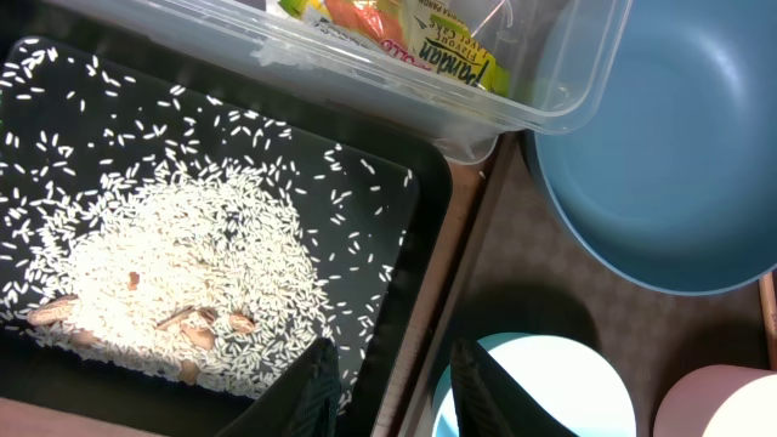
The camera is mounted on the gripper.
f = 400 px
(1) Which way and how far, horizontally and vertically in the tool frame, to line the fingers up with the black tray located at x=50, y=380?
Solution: Left 18.8 cm, then down 10.2 cm.
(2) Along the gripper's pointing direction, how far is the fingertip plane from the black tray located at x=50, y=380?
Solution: 8.3 cm.
